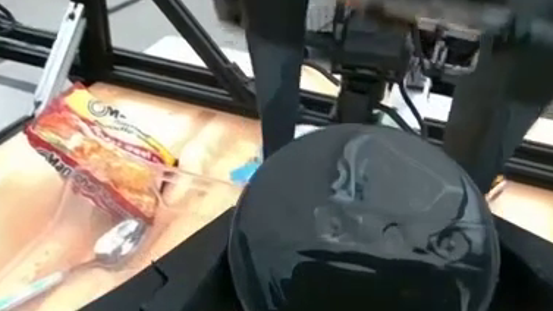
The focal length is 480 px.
(1) Would turning the camera right swing it away from or toward the spoon located at column 119, row 242?
Solution: away from
(2) Suppose you trimmed away the right half of the picture. Would most of the spoon located at column 119, row 242 remain?
Solution: yes
(3) Which side of the photo, bottom or top, should a crop start from so that the packet located at column 103, row 154 disappears before the spoon located at column 119, row 242?
Solution: top
